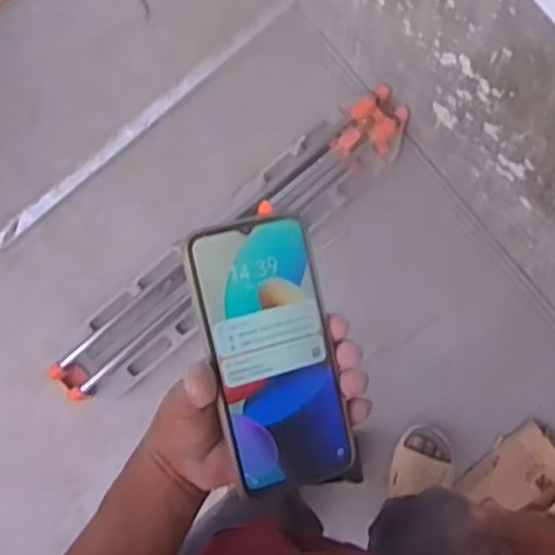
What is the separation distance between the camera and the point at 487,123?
3.649ft

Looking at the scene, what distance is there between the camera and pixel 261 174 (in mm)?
1355

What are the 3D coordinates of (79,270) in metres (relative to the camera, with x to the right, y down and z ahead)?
(-0.351, -0.012, 1.339)

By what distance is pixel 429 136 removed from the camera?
1316 mm

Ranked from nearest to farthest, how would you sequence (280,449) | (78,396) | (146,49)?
1. (280,449)
2. (78,396)
3. (146,49)

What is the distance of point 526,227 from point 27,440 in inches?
36.30

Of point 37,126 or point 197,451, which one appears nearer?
point 197,451

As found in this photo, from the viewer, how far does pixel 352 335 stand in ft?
4.50

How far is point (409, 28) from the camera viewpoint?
1116mm

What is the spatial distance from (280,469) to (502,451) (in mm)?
973

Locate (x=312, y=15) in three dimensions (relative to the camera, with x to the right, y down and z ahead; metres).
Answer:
(0.063, -0.472, 1.365)

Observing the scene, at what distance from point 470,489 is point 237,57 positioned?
88.4 centimetres

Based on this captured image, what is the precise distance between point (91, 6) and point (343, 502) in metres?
1.00

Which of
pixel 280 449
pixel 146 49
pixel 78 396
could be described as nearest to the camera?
pixel 280 449

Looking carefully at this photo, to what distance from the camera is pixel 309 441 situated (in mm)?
451

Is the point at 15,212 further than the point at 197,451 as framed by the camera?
Yes

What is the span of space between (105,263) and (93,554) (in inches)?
36.39

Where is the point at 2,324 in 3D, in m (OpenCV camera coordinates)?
(-0.481, 0.082, 1.320)

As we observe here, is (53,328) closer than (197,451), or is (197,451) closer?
(197,451)

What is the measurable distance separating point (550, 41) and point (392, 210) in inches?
21.08

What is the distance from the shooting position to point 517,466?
1.30m

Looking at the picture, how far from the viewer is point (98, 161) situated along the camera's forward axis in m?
1.37

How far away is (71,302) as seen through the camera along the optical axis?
1.33 m
